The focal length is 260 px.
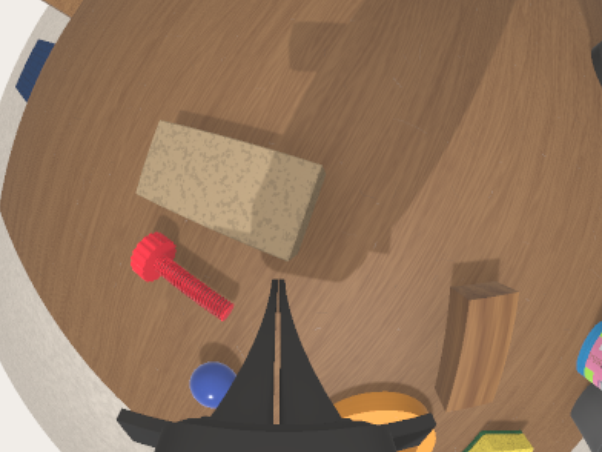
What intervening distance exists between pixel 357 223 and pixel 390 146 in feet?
0.19

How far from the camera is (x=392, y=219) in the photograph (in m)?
0.17

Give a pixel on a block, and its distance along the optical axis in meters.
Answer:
[475,343], 0.133 meters

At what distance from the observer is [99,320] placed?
0.732 feet

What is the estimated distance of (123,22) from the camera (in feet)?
0.69

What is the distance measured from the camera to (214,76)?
189 millimetres

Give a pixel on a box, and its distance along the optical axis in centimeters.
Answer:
(232,186), 15.3 centimeters

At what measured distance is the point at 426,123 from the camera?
0.16 metres

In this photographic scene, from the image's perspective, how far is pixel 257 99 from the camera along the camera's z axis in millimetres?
183

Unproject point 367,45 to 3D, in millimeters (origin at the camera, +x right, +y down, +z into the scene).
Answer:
(55, -139, 167)

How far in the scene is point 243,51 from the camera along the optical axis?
18.4cm

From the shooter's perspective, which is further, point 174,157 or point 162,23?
point 162,23

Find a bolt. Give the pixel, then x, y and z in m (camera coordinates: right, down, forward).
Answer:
[157, 260], at (-0.106, 0.027, 0.174)

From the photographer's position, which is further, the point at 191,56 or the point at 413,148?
the point at 191,56

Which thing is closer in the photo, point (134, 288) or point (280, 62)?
point (280, 62)

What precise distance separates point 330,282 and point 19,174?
1.728 feet

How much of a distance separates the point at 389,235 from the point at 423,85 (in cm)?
11.5

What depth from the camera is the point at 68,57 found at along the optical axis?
23.2 centimetres

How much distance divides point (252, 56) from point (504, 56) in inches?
8.78

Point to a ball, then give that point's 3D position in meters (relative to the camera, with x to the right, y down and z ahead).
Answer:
[211, 383], at (-0.063, 0.117, 0.162)

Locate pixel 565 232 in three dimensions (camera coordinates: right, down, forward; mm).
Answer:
(227, 12, 145)
